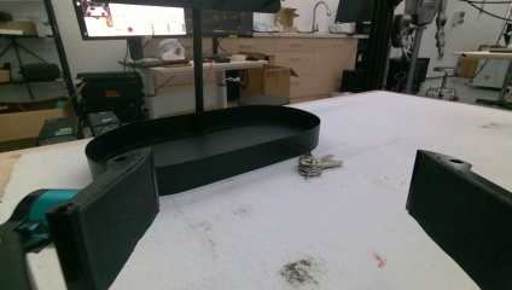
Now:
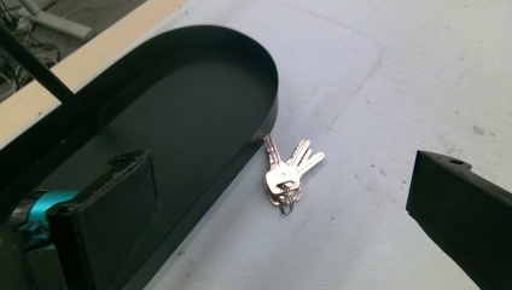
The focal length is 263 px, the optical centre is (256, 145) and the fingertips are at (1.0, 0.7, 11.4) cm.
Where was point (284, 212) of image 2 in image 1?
[307, 178]
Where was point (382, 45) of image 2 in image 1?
[398, 136]
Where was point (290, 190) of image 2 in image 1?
[314, 165]
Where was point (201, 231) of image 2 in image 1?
[247, 175]
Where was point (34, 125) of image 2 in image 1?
[176, 116]
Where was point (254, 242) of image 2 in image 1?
[281, 184]
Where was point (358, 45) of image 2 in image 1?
[380, 134]
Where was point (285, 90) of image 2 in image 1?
[324, 140]
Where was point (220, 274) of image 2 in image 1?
[252, 191]
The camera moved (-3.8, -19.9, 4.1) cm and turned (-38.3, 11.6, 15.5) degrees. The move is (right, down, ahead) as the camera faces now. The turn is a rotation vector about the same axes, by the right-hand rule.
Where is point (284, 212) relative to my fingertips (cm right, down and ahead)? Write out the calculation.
Match in image 1: (307, 178)
Lens distortion: small
With the camera's turn undone = (307, 178) rotated by (38.3, -11.6, -15.5) degrees = (236, -21)
Disparity in y = -21 − 212 = -233 px
Pixels from centre = -21 − 145 = -166 px
Depth = (focal length × move down − pixels from centre × move ahead) ÷ disparity = (263 × (-19.9) − (-166) × 4.1) ÷ (-233) = (-5233.7 − (-680.6)) ÷ (-233) = -4553.1 ÷ (-233) = 19.5 cm
Right of the camera = (x − centre x) × depth ÷ focal length = (284 − 256) × 19.5 ÷ 263 = 2.1 cm
Down from the camera = (y − centre y) × depth ÷ focal length = (212 − 145) × 19.5 ÷ 263 = 5.0 cm
From the fingertips = (right, down, depth) − fingertips = (2.1, 5.0, 19.5) − (1.0, 0.7, 11.4) = (1.1, 4.3, 8.1) cm
Is that point where the fingertips would close? no
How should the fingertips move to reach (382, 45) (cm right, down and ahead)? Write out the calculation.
Match in image 1: (398, 136)
Lens distortion: small
With the camera's turn undone = (398, 136) rotated by (38.3, -11.6, -15.5) degrees = (333, -110)
Disparity in y = -110 − 45 = -155 px
Pixels from centre = -110 − 145 = -255 px
Depth = (focal length × move down − pixels from centre × move ahead) ÷ disparity = (263 × (-19.9) − (-255) × 4.1) ÷ (-155) = (-5233.7 − (-1045.5)) ÷ (-155) = -4188.2 ÷ (-155) = 27.0 cm
Right of the camera ≈ 13.1 cm
Down from the camera ≈ -10.3 cm
From the fingertips = (right, down, depth) − fingertips = (13.1, -10.3, 27.0) − (1.0, 0.7, 11.4) = (12.1, -11.0, 15.6) cm
Is that point where the fingertips would close? no
